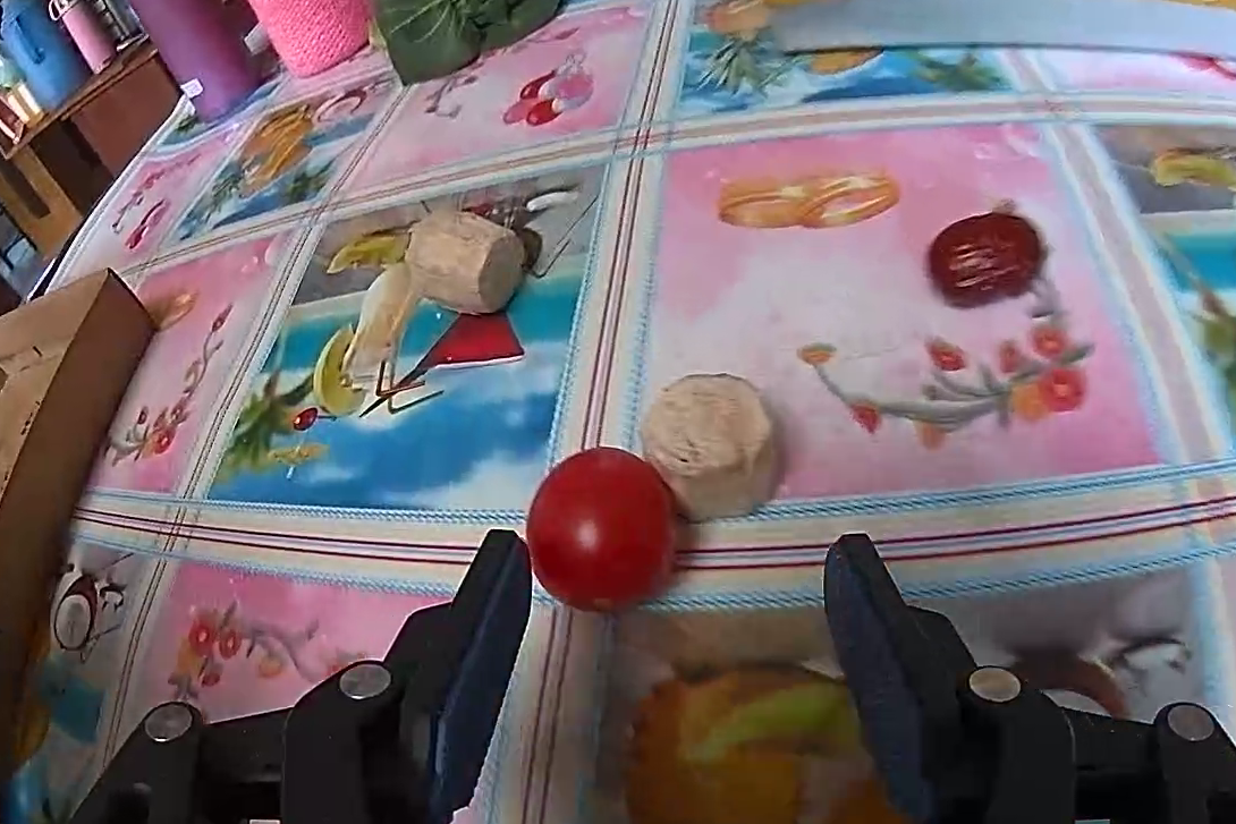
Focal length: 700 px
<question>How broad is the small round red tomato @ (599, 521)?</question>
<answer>I'd estimate 0.028 m.</answer>
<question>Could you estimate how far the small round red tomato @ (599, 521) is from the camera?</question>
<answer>0.124 m or so.</answer>
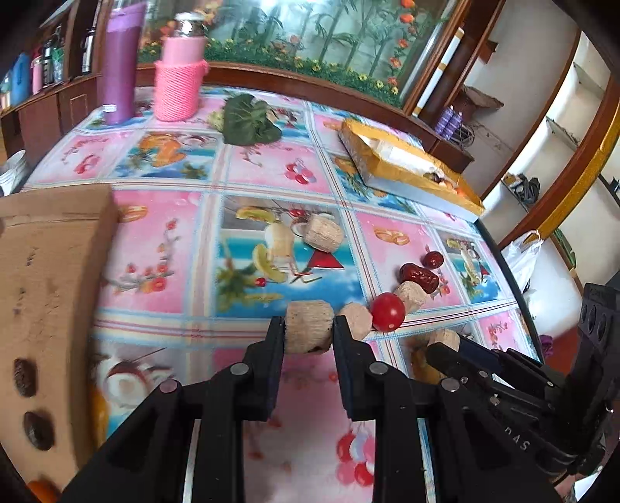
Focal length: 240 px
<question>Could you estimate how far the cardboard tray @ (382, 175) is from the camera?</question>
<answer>0.300 m or so.</answer>
